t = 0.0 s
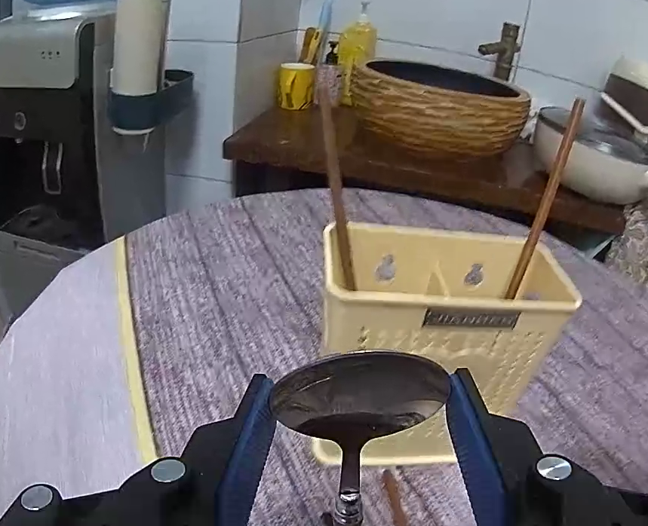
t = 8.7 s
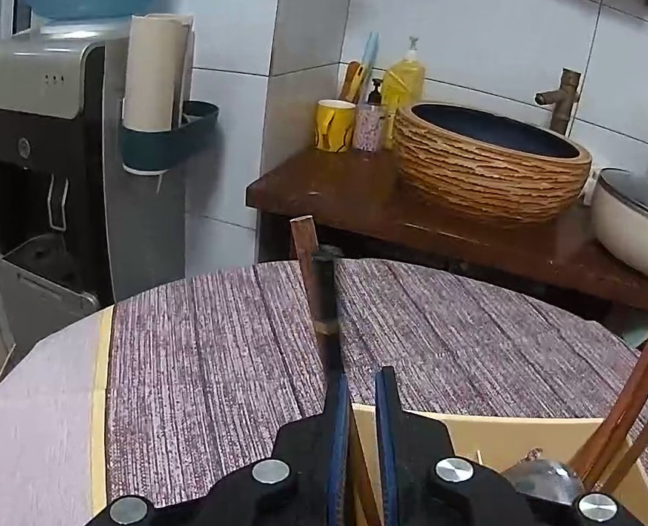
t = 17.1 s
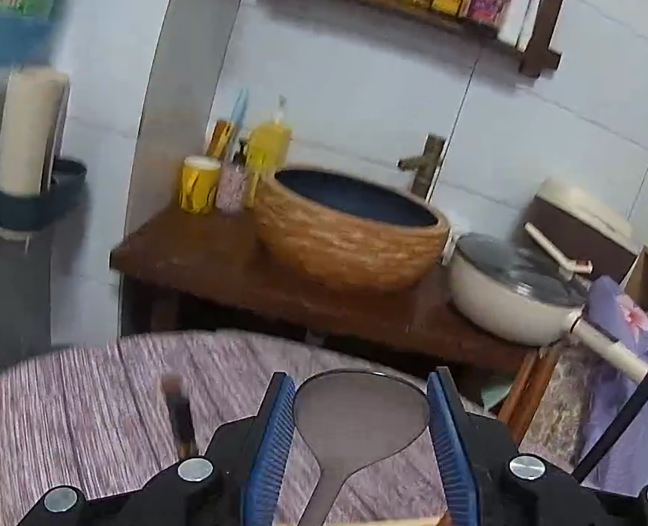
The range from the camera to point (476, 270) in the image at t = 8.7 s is 71.5 centimeters.
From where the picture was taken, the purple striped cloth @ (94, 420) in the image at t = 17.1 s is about 39.1 centimeters away.
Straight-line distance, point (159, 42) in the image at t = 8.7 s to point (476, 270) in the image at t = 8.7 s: 58.6 centimeters.
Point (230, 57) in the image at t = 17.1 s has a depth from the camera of 102.9 centimeters.
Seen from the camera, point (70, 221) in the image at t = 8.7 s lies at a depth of 67.3 centimeters.
